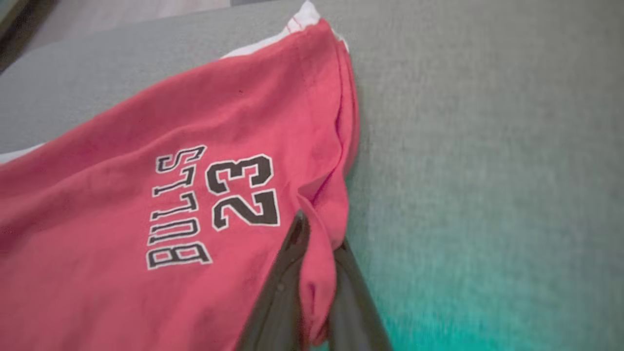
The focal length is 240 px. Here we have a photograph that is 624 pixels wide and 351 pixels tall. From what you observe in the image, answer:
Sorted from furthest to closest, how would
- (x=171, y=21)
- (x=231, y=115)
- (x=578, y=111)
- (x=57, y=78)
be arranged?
(x=57, y=78), (x=171, y=21), (x=231, y=115), (x=578, y=111)

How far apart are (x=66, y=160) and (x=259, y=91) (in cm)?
14.6

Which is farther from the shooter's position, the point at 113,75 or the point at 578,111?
the point at 113,75

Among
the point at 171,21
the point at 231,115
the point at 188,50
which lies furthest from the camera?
the point at 171,21

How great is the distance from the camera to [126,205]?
0.146m

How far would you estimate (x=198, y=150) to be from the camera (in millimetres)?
143

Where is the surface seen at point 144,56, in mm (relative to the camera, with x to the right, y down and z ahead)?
(-146, -121, 204)

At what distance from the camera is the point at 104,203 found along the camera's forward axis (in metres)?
0.148

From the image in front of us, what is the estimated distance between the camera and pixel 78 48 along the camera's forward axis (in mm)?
270

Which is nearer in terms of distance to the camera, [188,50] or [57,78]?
[188,50]

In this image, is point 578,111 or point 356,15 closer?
point 578,111

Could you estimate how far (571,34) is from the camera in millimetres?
106

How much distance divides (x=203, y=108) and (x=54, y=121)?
175 mm

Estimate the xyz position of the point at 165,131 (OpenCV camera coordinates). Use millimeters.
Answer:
(-96, -42, 156)

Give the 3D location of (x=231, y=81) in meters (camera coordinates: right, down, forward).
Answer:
(-0.048, -0.068, 0.143)

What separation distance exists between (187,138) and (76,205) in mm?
84

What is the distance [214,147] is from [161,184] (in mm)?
40

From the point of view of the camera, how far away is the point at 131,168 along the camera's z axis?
5.81 inches

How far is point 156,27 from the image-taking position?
0.225 metres

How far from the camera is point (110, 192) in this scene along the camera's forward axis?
0.482 ft

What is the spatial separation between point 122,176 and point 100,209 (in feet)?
0.086

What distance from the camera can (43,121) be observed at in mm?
215
